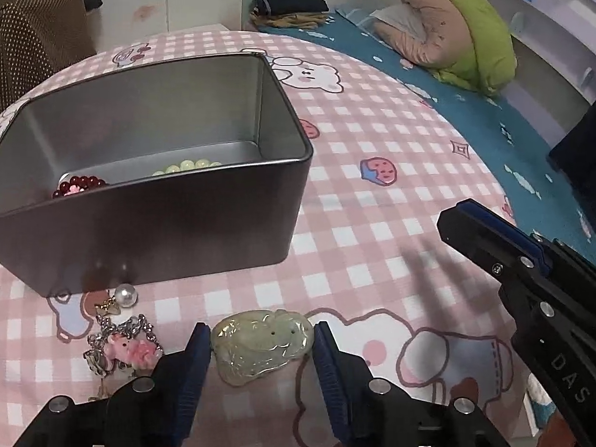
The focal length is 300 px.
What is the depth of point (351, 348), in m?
0.130
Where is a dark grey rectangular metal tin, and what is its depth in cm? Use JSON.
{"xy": [148, 233], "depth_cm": 10.5}
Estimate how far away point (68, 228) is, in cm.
9.0
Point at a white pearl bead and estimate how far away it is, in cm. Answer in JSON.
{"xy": [127, 296], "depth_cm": 12.9}
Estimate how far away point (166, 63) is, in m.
0.126
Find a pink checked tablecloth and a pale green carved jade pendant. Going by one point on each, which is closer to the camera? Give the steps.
Pink checked tablecloth: at (358, 204), depth ≈ 17.3 cm
Pale green carved jade pendant: at (263, 346), depth ≈ 12.2 cm
Compare the depths: 12.2 < 17.3
Closer to the camera: pale green carved jade pendant
